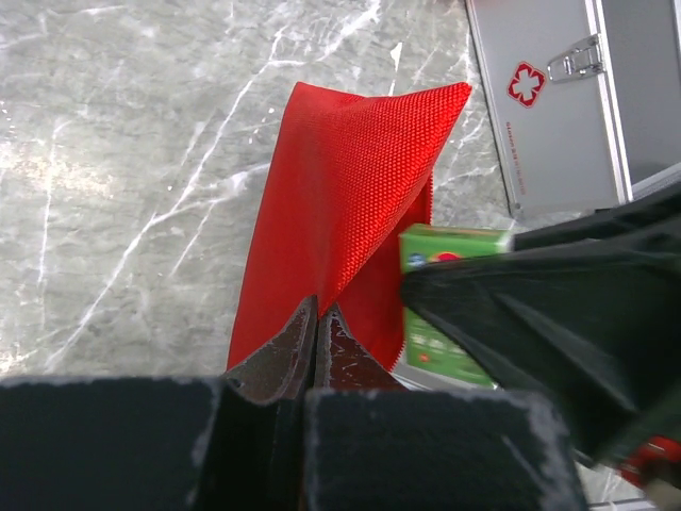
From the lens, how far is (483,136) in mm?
424

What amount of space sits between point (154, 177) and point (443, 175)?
0.837 ft

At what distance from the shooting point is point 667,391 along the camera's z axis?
4.10 inches

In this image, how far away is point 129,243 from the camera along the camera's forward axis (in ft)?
0.87

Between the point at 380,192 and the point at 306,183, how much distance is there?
0.149ft

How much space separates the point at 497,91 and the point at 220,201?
29.4 centimetres

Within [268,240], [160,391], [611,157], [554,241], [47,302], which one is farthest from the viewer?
[611,157]

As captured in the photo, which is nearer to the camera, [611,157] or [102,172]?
[102,172]

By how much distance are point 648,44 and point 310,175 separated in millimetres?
460

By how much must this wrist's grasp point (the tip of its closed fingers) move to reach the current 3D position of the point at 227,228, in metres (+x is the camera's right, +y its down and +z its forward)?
(-0.074, -0.039, 0.147)

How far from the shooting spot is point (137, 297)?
0.882 ft

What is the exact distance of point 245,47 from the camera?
0.987ft

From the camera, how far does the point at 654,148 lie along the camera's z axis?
0.45 meters

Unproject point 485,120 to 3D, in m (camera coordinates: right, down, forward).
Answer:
(0.151, -0.141, 0.426)

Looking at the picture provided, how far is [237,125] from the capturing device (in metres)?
0.30

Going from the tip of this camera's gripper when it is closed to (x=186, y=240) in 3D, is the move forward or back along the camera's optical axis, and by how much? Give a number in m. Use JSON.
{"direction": "forward", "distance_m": 0.134}

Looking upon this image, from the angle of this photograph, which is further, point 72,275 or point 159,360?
point 159,360

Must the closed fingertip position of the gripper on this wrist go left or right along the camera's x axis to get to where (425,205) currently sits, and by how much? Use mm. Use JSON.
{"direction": "right", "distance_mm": 41}

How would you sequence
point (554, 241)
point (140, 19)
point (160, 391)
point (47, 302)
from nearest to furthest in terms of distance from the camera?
point (160, 391)
point (554, 241)
point (47, 302)
point (140, 19)

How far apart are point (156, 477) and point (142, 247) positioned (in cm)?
26.7

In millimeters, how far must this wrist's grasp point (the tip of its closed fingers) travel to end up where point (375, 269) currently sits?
48

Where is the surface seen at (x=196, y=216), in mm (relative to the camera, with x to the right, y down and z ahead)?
(-98, -29, 286)

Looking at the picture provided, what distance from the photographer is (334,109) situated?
0.15m

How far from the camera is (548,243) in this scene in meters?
0.14

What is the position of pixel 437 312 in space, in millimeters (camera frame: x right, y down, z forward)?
(35, 19, 149)

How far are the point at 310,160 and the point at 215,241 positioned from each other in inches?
6.08

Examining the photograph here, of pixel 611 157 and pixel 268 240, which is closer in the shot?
pixel 268 240
